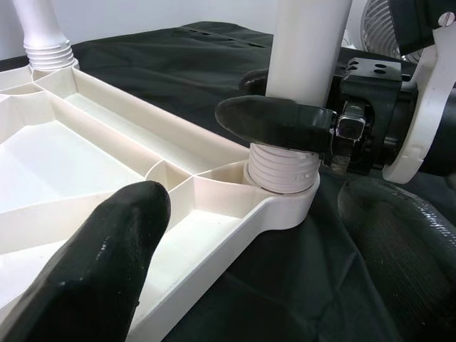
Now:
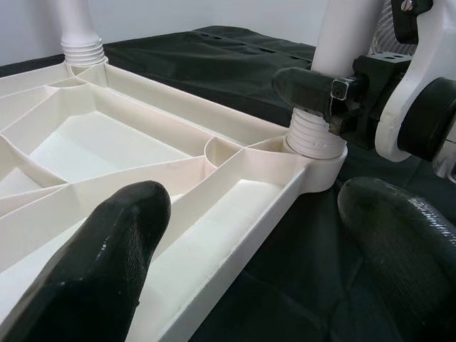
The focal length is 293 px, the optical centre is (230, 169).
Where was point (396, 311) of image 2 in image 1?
on the gripper
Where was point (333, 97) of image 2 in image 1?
moved
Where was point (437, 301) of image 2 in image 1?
on the gripper
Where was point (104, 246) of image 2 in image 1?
on the gripper
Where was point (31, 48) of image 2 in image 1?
out of view
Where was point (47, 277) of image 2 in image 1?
on the gripper
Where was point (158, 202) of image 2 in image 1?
on the gripper
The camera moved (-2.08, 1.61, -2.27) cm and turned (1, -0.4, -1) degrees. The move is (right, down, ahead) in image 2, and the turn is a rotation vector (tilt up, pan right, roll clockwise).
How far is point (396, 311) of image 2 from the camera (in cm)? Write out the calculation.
Match in image 1: it moves with the camera, so can't triangulate
Estimated depth ≈ 7.1 cm
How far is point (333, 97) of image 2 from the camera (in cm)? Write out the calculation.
Match in image 1: it moved, so can't triangulate
Estimated depth ≈ 18.6 cm
